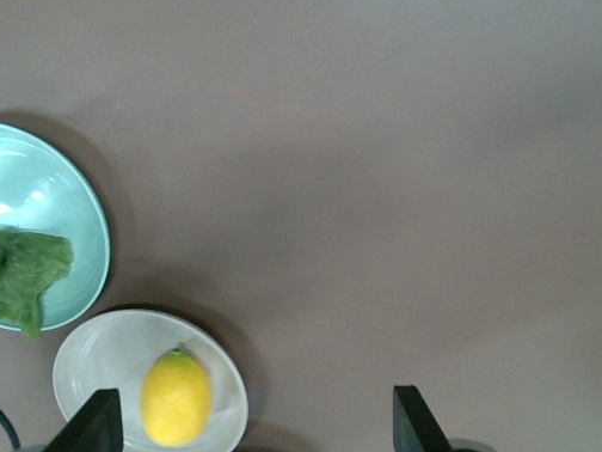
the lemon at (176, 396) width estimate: 6.1 centimeters
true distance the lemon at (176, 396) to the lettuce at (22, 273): 16.9 centimeters
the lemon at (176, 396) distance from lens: 39.4 centimeters
